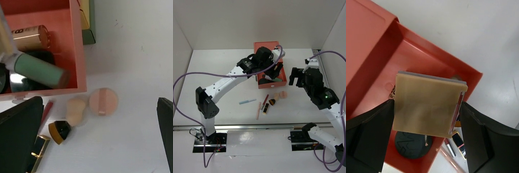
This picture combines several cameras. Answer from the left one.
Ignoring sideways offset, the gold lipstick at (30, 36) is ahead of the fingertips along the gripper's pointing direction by 0.148 m.
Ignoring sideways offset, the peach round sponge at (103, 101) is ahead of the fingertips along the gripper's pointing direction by 0.150 m.
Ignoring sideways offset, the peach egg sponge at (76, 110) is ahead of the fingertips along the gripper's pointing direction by 0.128 m.
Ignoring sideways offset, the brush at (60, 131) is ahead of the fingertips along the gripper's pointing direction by 0.093 m.
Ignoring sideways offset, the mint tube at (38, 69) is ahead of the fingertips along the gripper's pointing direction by 0.098 m.
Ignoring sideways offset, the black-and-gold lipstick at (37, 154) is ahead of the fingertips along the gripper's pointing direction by 0.055 m.
